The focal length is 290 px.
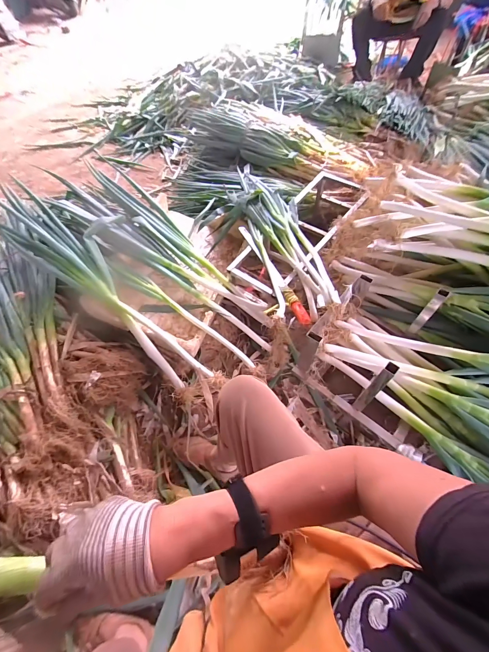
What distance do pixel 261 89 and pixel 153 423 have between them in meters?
1.72

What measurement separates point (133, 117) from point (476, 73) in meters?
1.86

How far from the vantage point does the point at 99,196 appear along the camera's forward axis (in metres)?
1.22

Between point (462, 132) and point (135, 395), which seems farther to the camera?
point (462, 132)

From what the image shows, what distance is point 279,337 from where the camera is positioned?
102.9cm

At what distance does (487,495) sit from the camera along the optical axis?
197mm

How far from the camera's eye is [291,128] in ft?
4.50

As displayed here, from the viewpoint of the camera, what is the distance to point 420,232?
0.76 meters

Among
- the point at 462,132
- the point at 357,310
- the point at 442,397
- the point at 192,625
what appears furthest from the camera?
the point at 462,132

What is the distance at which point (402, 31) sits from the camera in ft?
4.46

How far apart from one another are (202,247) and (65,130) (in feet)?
5.66

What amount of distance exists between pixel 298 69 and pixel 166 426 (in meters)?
1.89

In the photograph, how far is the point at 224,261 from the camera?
1116 millimetres

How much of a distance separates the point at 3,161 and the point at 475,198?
2.53m

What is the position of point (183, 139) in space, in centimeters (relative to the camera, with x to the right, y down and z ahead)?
(-35.6, -109.7, 169.5)

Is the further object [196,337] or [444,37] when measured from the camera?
[444,37]

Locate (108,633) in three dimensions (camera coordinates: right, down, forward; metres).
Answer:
(-0.303, 0.687, 0.645)

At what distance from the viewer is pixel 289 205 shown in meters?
1.02

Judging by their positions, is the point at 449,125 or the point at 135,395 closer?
the point at 135,395

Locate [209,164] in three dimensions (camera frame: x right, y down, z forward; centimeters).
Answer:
(-18.4, -84.7, 151.8)

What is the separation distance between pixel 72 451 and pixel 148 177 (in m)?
1.48

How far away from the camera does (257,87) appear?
1.55 m

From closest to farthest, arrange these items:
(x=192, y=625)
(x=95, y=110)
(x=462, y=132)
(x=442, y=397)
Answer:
1. (x=192, y=625)
2. (x=442, y=397)
3. (x=462, y=132)
4. (x=95, y=110)
